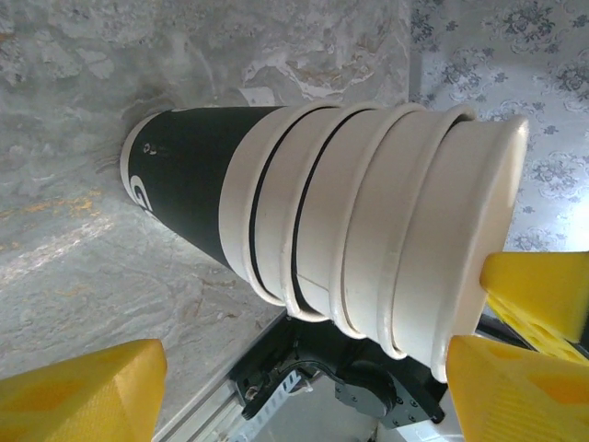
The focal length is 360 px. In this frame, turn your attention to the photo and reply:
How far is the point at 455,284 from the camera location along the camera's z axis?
0.086 meters

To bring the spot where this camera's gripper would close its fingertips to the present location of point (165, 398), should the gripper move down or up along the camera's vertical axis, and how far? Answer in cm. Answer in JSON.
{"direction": "down", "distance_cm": 10.0}

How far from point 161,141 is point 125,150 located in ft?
0.120

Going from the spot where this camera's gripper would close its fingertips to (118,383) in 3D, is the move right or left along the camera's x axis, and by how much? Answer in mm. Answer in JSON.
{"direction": "left", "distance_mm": 38}

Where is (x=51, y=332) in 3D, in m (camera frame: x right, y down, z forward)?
(-0.134, 0.060, 0.194)

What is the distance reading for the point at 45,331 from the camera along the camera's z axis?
191mm

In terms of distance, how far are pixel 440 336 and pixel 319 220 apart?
45 mm

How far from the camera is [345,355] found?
13.18 inches

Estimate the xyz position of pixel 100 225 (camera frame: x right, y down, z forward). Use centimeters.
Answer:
(-10.9, 0.2, 19.7)

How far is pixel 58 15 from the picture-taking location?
0.156 m

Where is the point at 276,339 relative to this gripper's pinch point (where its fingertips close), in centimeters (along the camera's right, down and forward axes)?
(-2.3, 8.1, 26.2)

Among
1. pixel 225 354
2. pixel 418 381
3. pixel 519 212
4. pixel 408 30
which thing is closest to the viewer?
pixel 418 381

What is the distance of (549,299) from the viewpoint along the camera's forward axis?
0.132 metres

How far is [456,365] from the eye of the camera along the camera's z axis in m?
0.088

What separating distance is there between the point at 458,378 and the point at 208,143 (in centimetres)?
11.6

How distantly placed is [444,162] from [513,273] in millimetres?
79

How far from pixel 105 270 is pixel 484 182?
20.1 cm

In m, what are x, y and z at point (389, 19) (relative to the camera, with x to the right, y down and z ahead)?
(0.089, -0.198, 0.352)

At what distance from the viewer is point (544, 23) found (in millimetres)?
380

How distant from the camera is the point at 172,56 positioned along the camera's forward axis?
199mm

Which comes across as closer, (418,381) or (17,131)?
(17,131)

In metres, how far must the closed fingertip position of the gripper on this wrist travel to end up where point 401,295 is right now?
0.031

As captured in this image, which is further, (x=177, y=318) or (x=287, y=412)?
(x=287, y=412)

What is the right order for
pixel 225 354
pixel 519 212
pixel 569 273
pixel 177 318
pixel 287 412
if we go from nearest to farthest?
pixel 569 273, pixel 177 318, pixel 225 354, pixel 287 412, pixel 519 212

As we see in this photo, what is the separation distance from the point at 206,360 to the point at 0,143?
0.213 metres

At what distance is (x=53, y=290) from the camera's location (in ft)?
0.618

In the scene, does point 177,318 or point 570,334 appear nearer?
point 570,334
